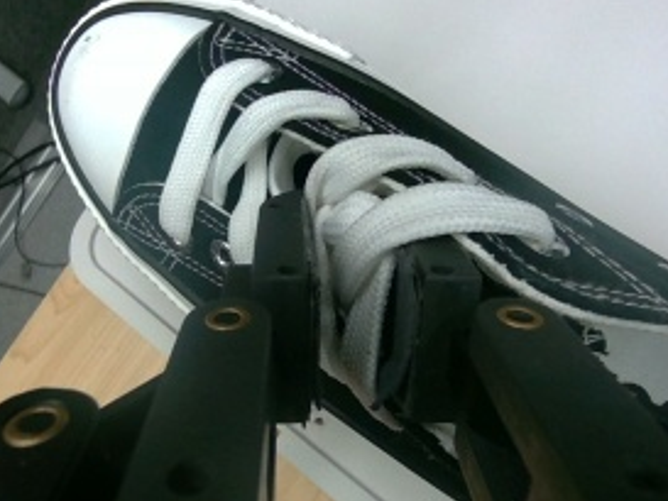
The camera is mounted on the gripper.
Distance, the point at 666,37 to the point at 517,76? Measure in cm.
The segment joining the point at 666,37 and the point at 517,76 has a length of 4.8 centimetres.
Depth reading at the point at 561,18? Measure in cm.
The depth of the point at 561,18 is 19.8 centimetres.
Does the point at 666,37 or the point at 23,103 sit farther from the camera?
In terms of distance to the camera, between the point at 666,37 and the point at 23,103 the larger belongs to the point at 23,103.
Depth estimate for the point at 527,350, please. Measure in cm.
In this image, the depth of the point at 527,350 is roughly 7.3 centimetres.
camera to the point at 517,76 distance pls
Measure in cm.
Measured from the camera, the point at 517,76 is 20.0 centimetres away.
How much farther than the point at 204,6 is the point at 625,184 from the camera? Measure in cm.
Relative to the point at 204,6, the point at 625,184 is further back by 3.5 centimetres.
